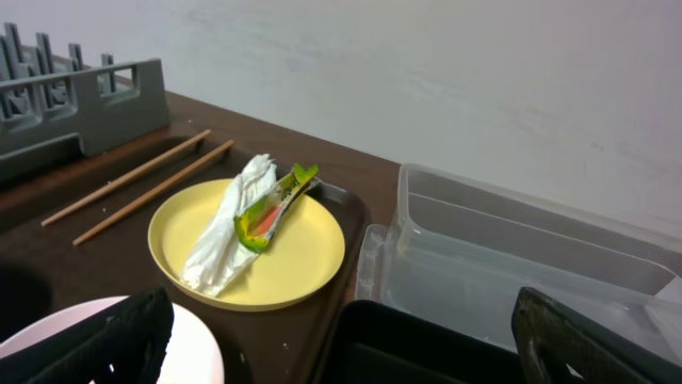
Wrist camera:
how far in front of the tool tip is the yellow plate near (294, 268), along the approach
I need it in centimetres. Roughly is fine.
20 cm along the approach axis.
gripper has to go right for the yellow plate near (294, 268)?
No.
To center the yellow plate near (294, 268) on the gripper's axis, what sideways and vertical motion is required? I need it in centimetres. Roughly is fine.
Shift 4 cm left and 13 cm down.
